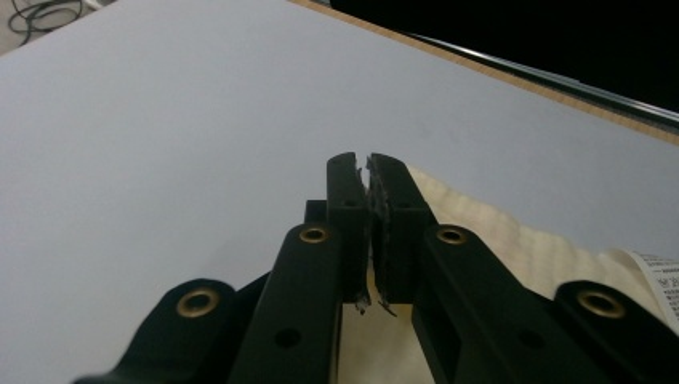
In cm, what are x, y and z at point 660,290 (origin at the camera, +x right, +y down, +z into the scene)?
(12.7, 3.9, 13.7)

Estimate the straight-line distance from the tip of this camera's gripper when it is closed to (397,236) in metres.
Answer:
0.031

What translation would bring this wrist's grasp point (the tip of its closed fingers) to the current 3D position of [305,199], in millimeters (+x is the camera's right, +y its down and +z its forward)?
(-27, 1, 61)

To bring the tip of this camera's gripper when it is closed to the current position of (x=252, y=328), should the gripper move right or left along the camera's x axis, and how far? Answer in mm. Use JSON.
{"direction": "left", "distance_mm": 23}

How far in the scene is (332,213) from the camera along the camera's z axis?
8.4 cm

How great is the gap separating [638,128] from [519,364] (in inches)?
8.97

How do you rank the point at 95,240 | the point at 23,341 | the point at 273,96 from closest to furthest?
1. the point at 23,341
2. the point at 95,240
3. the point at 273,96

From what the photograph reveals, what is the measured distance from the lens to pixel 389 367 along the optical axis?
12.5 centimetres

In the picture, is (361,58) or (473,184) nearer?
(473,184)

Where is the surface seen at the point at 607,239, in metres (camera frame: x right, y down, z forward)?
(0.126, 0.022, 0.162)

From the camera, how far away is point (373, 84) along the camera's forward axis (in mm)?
222

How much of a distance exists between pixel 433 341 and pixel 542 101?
200 mm

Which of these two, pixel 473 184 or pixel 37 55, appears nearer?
pixel 473 184

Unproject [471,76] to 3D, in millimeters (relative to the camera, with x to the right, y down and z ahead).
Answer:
(87, -77, 229)

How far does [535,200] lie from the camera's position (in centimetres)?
17.3

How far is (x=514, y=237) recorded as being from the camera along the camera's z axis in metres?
0.157

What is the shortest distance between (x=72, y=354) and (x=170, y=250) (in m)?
0.050

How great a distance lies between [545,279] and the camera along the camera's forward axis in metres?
0.141

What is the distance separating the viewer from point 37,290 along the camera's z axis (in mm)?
144

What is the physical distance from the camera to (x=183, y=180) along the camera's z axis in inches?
6.97

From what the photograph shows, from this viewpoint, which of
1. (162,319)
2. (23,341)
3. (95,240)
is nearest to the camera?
(162,319)

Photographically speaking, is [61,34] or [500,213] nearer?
[500,213]

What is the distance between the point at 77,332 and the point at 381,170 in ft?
0.443

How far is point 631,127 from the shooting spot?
20.4 cm

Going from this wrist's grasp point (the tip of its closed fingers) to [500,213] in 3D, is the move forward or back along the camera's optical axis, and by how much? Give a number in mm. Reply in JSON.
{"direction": "forward", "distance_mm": 52}

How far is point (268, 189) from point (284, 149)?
1.07 inches

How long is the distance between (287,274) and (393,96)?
0.173m
